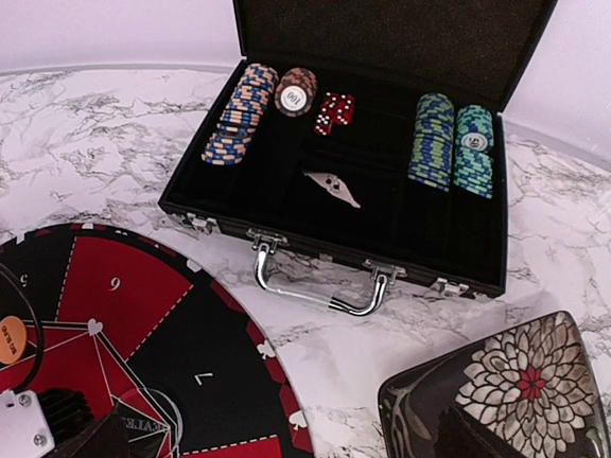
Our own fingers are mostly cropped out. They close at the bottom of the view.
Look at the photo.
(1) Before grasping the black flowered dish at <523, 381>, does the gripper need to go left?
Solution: No.
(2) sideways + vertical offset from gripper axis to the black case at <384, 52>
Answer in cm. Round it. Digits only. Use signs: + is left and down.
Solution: (-11, -13)
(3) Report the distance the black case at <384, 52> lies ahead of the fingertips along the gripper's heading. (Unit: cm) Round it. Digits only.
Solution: 32
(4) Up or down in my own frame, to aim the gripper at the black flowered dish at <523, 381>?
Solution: down
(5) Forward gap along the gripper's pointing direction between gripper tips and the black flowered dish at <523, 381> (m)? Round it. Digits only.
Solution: 0.11
